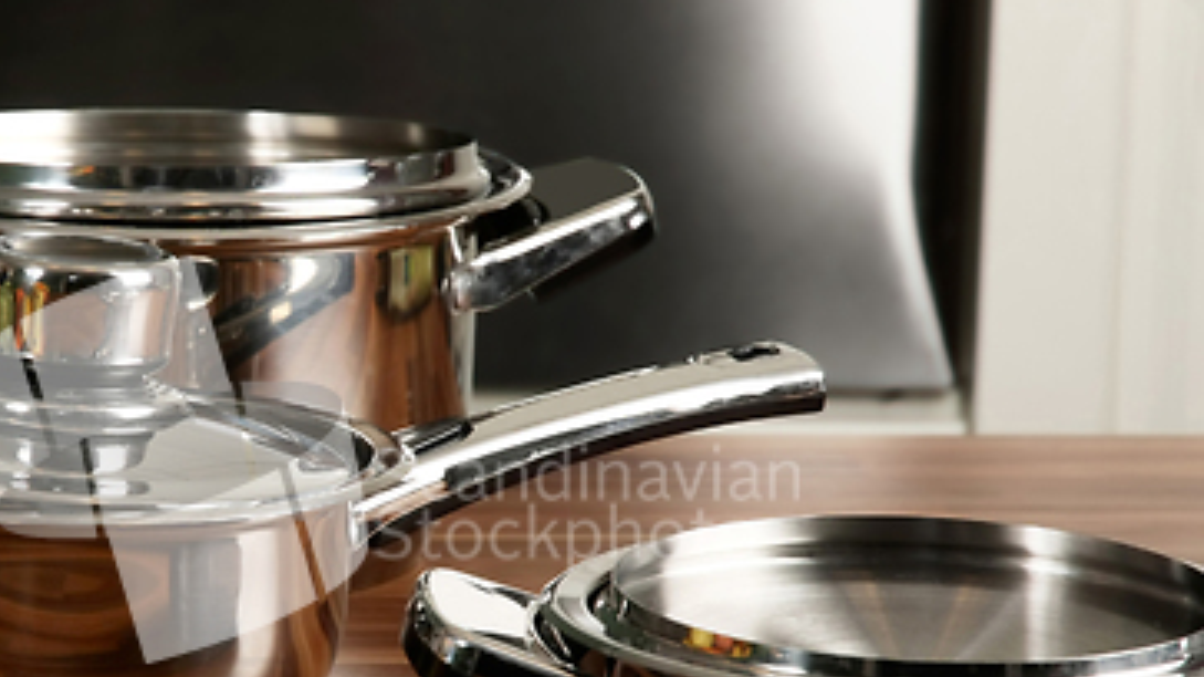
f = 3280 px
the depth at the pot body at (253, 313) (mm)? 1034 mm
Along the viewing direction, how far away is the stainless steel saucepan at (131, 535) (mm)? 846 mm
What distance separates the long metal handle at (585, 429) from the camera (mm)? 958 mm
